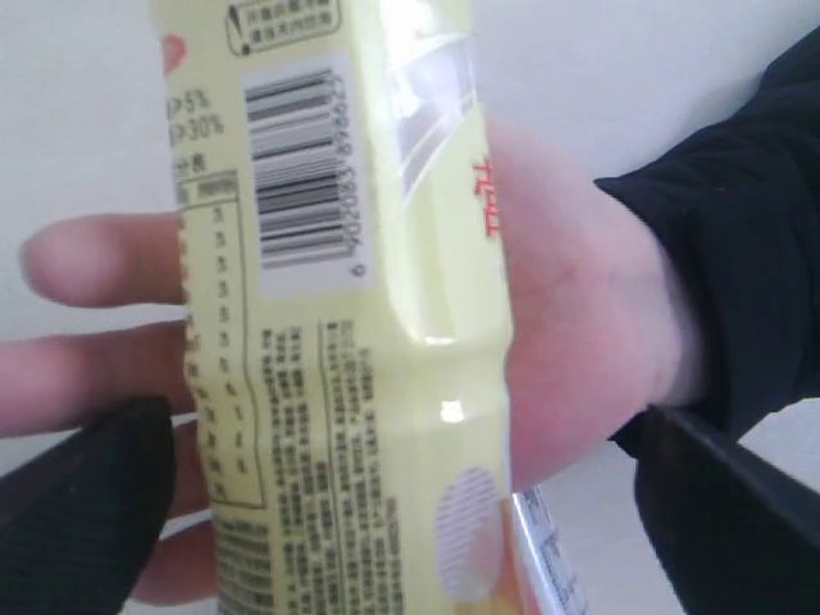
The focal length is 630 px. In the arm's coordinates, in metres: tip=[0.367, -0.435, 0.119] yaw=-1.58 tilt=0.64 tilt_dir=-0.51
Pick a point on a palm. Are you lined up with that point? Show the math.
Palm: at (577, 322)
Going straight down, the gripper lands at: (416, 447)
Error right in the picture ~ 0.033 m
Error up in the picture ~ 0.024 m
Picture right, in the arm's axes = (cos(yaw), sin(yaw)) = (cos(-1.58), sin(-1.58)) = (-0.009, -1.000)
Picture up, in the arm's axes = (-sin(yaw), cos(yaw)) = (1.000, -0.009)
Move = error right * picture right + error up * picture up = 0.033 * (-0.009, -1.000) + 0.024 * (1.000, -0.009) = (0.024, -0.033) m
Target = tip + move = (0.367, -0.435) + (0.024, -0.033) = (0.391, -0.468) m
Distance to move = sqrt(0.024**2 + (-0.033)**2) = 0.041 m
Lined up (within 0.02 m)? 0.041 >= 0.02, so no
